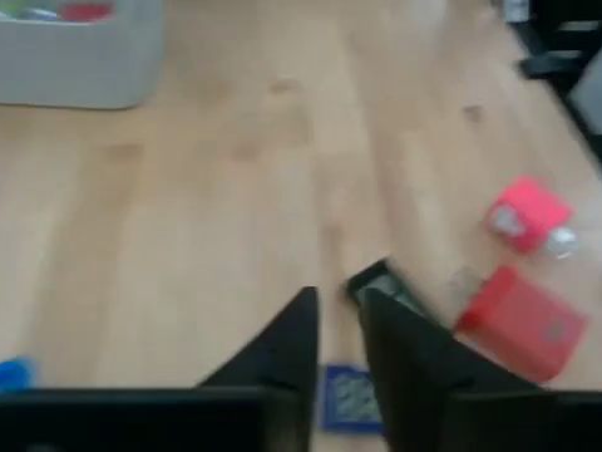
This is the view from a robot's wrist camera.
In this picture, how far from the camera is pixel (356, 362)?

24.3 cm

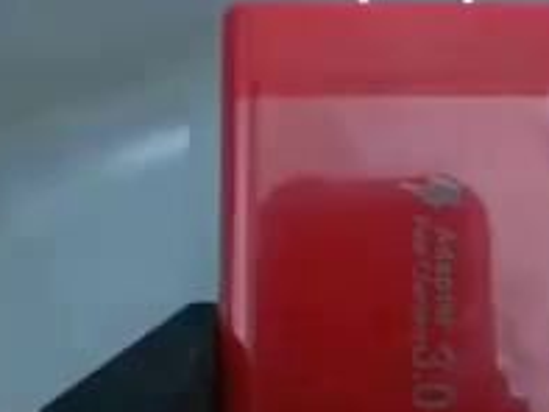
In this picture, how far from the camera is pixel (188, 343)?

9.3 cm

